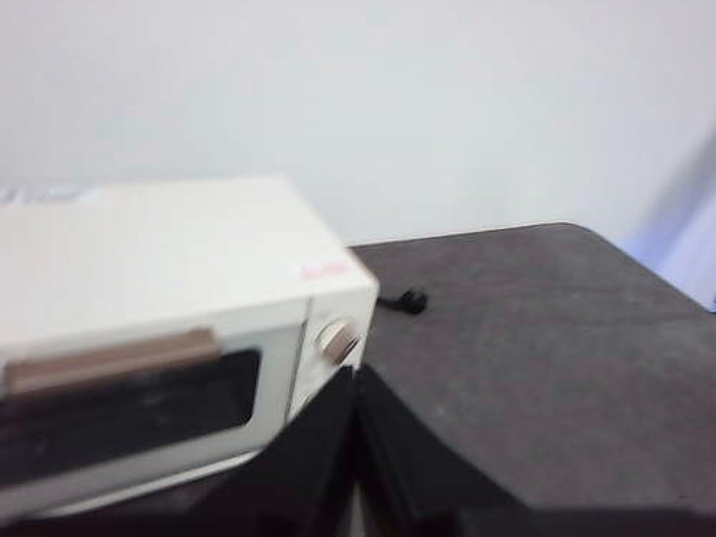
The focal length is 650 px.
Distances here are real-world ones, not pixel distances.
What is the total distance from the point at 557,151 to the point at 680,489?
2.001 feet

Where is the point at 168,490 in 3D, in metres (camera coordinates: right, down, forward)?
(-0.166, 0.195, 0.575)

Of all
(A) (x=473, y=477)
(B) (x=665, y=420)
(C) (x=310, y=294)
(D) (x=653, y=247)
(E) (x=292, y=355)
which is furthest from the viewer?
(D) (x=653, y=247)

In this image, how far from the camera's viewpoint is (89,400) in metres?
0.503

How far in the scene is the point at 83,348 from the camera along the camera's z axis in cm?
42.8

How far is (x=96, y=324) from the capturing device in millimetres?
433

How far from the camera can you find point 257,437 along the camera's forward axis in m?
0.585

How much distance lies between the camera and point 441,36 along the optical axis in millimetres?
874

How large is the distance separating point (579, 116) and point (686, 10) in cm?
23.6

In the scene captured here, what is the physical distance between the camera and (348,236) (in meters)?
1.008

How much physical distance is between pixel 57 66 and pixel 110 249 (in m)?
0.282

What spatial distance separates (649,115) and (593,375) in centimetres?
58.4

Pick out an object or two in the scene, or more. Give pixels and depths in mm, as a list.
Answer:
- oven (102,342): 434 mm

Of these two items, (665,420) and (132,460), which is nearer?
(132,460)

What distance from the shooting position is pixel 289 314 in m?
0.511

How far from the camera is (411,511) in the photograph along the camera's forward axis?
0.255 feet

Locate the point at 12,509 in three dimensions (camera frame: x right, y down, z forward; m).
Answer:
(-0.258, 0.180, 0.490)

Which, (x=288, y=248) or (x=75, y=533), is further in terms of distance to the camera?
(x=288, y=248)
